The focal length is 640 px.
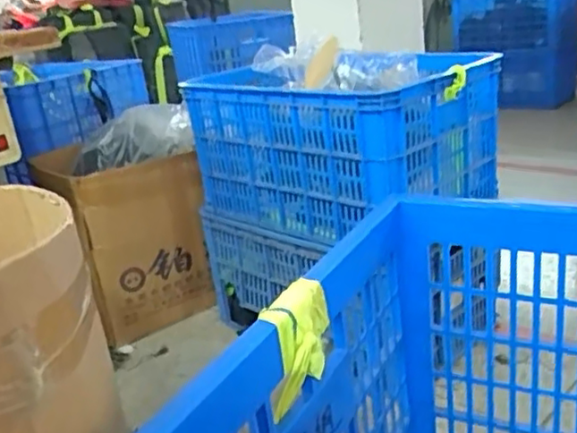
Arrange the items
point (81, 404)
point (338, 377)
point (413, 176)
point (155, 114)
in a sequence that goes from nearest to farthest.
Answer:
point (81, 404) < point (338, 377) < point (413, 176) < point (155, 114)

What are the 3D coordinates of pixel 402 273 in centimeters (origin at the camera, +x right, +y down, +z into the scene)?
(15.7, 7.8, 87.9)

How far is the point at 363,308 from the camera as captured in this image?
78.4 cm

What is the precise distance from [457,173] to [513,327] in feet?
1.47

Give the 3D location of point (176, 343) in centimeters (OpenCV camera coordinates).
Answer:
(-26.0, 29.8, 151.1)

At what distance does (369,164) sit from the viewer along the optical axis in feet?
3.59

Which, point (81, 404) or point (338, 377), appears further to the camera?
point (338, 377)

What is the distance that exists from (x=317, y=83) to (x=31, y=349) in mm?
957

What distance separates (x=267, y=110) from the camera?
123.2cm

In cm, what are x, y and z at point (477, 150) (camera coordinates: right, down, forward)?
(40.9, -14.2, 137.4)

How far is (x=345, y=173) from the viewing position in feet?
3.79

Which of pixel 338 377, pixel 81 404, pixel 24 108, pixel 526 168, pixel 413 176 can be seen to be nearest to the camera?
pixel 81 404

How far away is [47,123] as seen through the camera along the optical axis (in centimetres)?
172.0

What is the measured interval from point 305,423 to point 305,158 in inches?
24.76

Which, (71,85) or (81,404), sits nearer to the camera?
(81,404)

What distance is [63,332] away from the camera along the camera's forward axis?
0.49 m

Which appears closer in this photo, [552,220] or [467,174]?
[552,220]

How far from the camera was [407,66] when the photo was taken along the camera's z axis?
46.62 inches

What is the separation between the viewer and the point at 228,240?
57.69 inches

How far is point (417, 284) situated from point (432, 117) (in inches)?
15.83

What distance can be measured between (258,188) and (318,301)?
0.70m

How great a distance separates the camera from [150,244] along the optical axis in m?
1.51

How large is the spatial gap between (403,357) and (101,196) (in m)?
0.82
